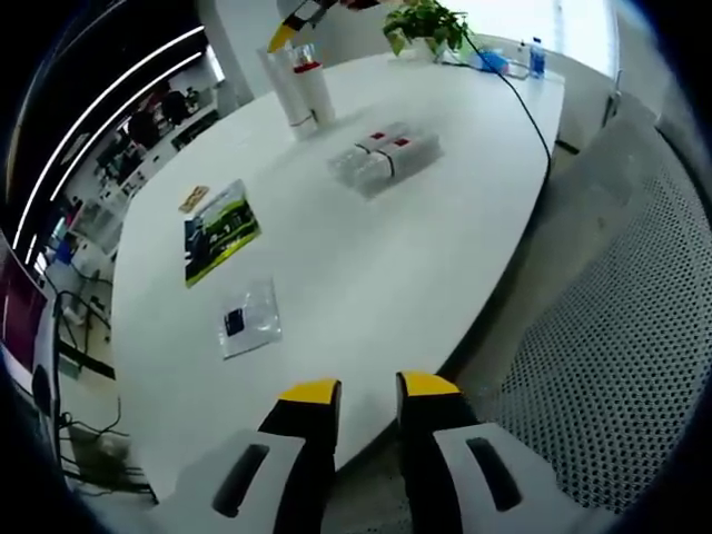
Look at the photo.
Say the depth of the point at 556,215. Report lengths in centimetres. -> 18.4 centimetres.
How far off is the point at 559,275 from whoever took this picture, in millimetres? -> 151 millimetres.
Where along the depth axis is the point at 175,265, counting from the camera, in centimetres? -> 25.7 centimetres.
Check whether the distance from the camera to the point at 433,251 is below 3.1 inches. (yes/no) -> No.
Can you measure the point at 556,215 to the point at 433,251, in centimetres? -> 15.8 centimetres.
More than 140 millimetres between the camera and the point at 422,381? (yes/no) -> No.
